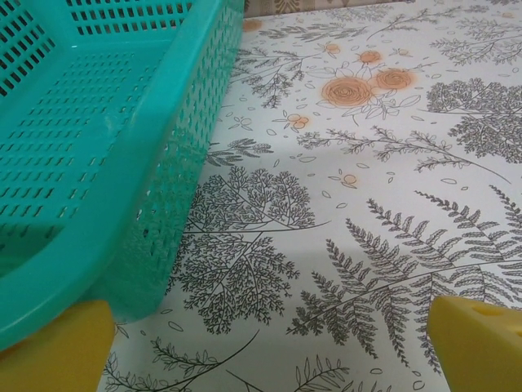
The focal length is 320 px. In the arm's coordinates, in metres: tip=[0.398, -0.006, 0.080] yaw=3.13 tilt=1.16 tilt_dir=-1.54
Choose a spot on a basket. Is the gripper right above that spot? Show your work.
Basket: pixel (112, 85)
Where the gripper would land: (283, 364)
Error right in the image ≈ -0.150 m
Error up in the image ≈ 0.238 m
Image right, in the arm's axes = (cos(yaw), sin(yaw)) = (cos(3.13), sin(3.13)) = (-1.000, 0.012)
Image up, in the arm's axes = (-sin(yaw), cos(yaw)) = (-0.012, -1.000)
Move = error right · image right + error up · image up = -0.150 · (-1.000, 0.012) + 0.238 · (-0.012, -1.000) = (0.147, -0.240) m
Target = tip + move = (0.398, -0.006) + (0.147, -0.240) = (0.545, -0.246) m
Distance to move = √(0.147² + (-0.240)²) = 0.281 m
Lined up (within 0.02 m)? 0.281 ≥ 0.02, so no
